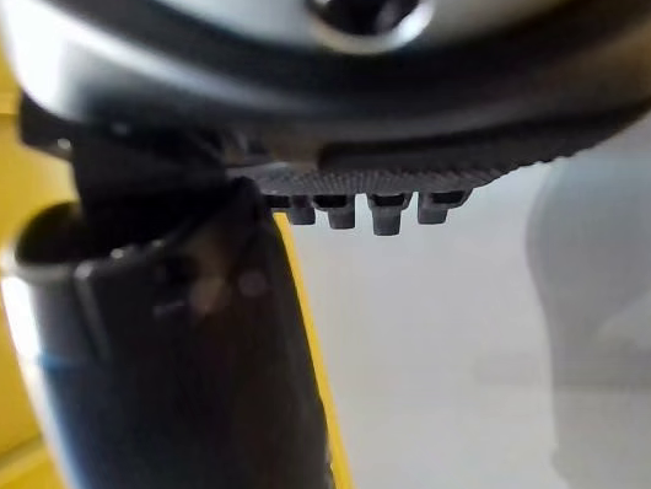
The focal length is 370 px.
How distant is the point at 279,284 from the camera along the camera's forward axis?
0.223 ft

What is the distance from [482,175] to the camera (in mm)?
77

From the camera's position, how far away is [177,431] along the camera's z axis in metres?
0.055

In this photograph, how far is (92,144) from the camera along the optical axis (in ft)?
0.203

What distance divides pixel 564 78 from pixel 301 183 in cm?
5.3

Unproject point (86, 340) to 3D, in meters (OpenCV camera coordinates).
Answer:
(-0.032, 0.013, 0.050)

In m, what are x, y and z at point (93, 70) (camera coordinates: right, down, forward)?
(-0.036, -0.027, 0.059)

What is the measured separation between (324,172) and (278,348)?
36 millimetres

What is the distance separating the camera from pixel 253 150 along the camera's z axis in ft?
0.231

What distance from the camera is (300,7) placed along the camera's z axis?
0.055 meters

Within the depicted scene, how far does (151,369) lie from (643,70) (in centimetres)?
9.4

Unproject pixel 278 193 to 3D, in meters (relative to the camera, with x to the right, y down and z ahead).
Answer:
(-0.013, -0.014, 0.100)

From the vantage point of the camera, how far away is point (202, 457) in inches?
2.24

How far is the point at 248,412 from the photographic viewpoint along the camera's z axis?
2.37 inches

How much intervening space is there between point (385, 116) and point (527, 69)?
0.076 feet

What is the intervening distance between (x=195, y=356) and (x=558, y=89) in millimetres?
71

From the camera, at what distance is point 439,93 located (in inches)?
2.44

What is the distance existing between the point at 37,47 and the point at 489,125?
7.3 centimetres
